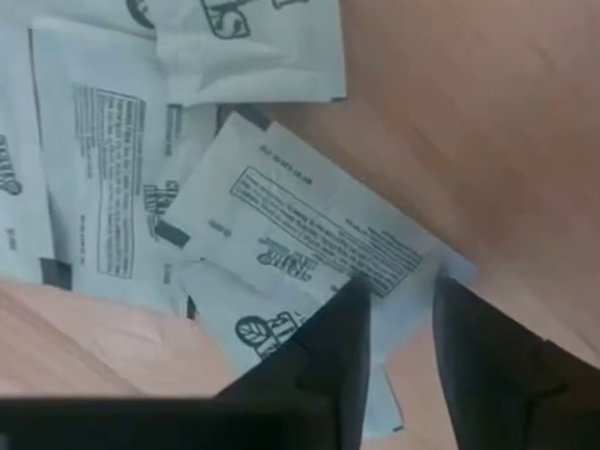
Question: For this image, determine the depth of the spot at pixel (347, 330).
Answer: It's 7.6 centimetres away.

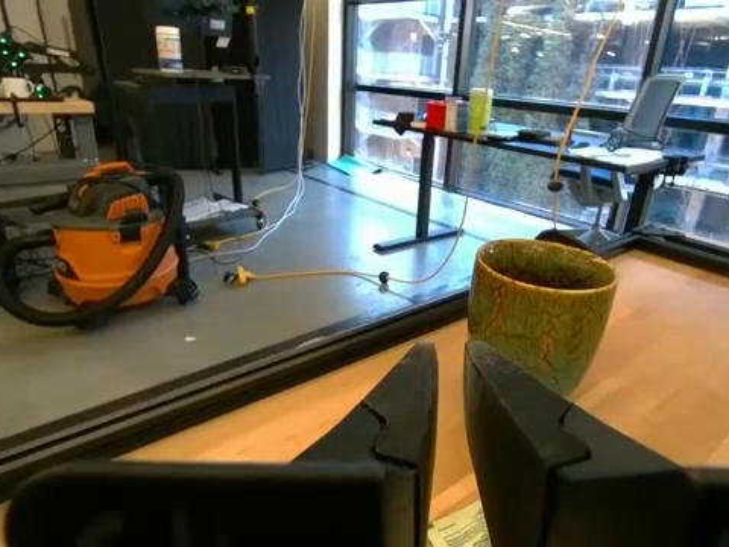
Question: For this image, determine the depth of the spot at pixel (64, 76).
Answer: It's 319.7 centimetres away.

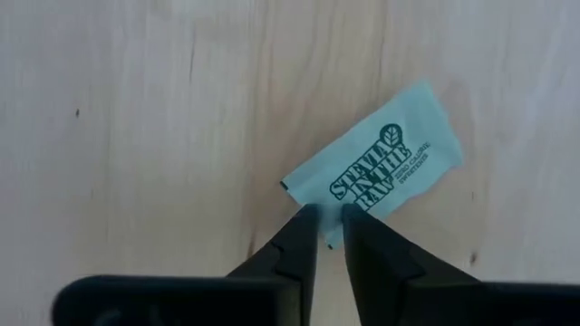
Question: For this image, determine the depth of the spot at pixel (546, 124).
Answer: It's 10.2 centimetres away.

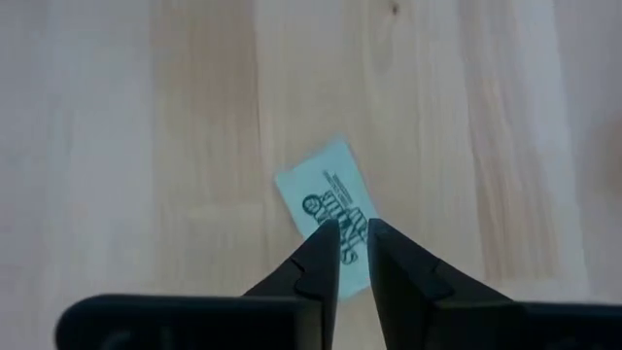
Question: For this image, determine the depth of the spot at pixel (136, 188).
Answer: It's 13.4 centimetres away.

